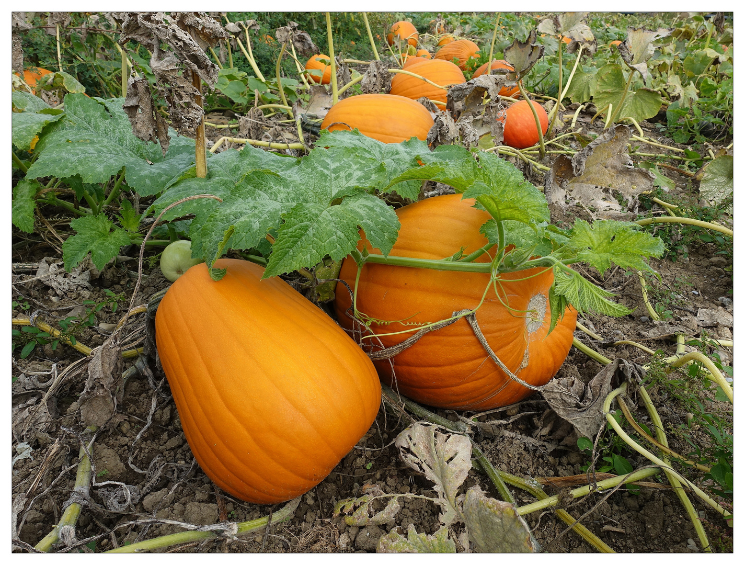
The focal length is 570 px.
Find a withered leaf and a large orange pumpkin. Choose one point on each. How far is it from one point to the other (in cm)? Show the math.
Withered leaf: at (588, 395), depth ≈ 103.0 cm
Large orange pumpkin: at (262, 382), depth ≈ 83.3 cm
Offset across the image ≈ 55.6 cm
Depth offset = 103.0 − 83.3 = 19.7 cm
Total distance = √(offset across the image² + depth offset²) = √(55.6² + 19.7²) = 59.0 cm
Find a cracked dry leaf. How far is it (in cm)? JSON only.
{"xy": [600, 173], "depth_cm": 125.2}
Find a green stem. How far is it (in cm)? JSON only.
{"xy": [208, 535], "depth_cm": 83.2}
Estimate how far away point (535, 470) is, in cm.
96.7
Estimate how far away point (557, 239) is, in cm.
85.9
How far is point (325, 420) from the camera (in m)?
0.850
